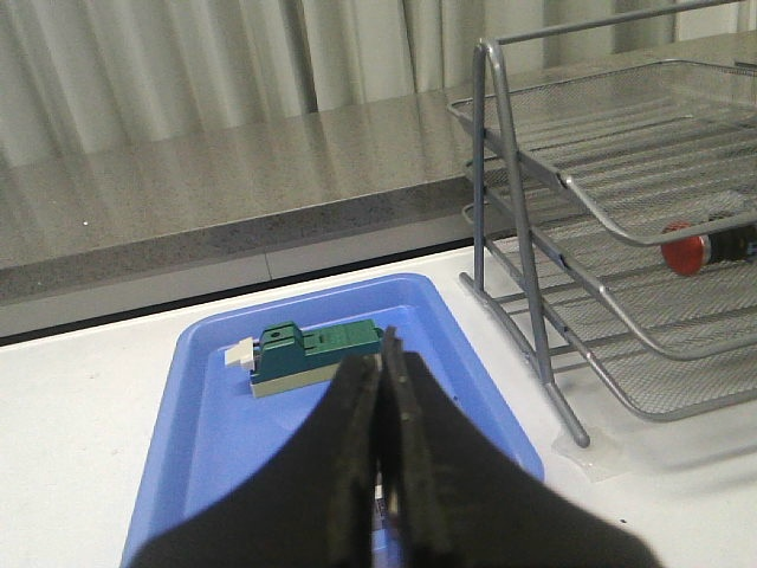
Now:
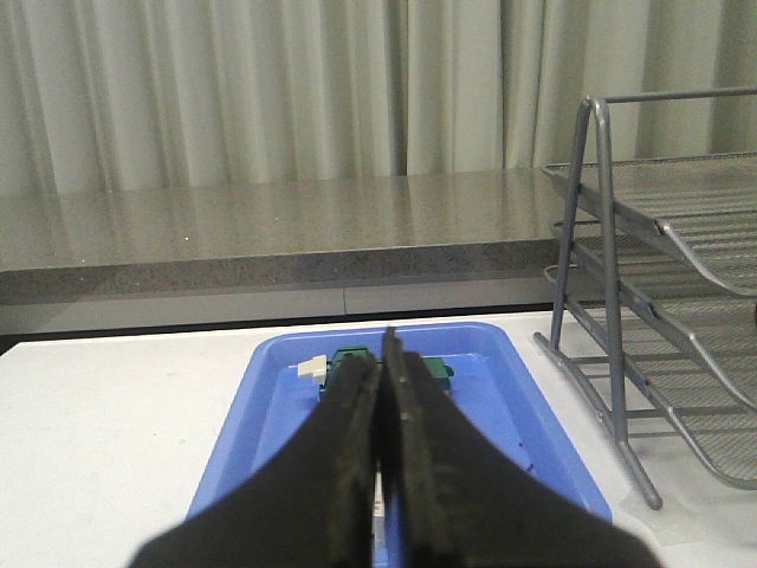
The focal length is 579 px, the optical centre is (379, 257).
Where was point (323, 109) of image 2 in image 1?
[217, 50]
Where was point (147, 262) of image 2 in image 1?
[44, 258]
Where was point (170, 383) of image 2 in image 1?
[94, 387]
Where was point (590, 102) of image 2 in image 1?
[483, 46]
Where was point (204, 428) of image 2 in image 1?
[135, 433]
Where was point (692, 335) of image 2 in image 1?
[601, 287]
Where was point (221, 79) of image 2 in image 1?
[96, 28]
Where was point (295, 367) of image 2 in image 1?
[222, 353]
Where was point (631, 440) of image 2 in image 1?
[556, 377]
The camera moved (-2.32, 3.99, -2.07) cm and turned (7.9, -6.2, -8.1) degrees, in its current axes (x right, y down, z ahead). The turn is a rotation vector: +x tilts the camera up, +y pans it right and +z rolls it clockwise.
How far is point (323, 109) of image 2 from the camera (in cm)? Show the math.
Same point in image 1: (217, 50)
Lens distortion: small
Without the rotation = (217, 50) rotated by (-7.9, 6.2, 8.1) degrees = (311, 125)
Shift in y = 125 - 109 = 16 px
Pixels from centre = 125 - 257 = -132 px
Depth = (focal length * move down - pixels from centre * move ahead) / shift = (579 * 3.99 - (-132) * (-2.07)) / 16 = (2310.21 - 273.24) / 16 = 2036.97 / 16 = 127.3 cm
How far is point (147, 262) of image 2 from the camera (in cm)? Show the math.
Same point in image 1: (44, 258)
Lens distortion: small
Without the rotation = (44, 258) rotated by (-7.9, 6.2, 8.1) degrees = (119, 295)
Shift in y = 295 - 262 = 33 px
Pixels from centre = 295 - 257 = 38 px
Depth = (focal length * move down - pixels from centre * move ahead) / shift = (579 * 3.99 - 38 * (-2.07)) / 33 = (2310.21 - (-78.66)) / 33 = 2388.87 / 33 = 72.4 cm
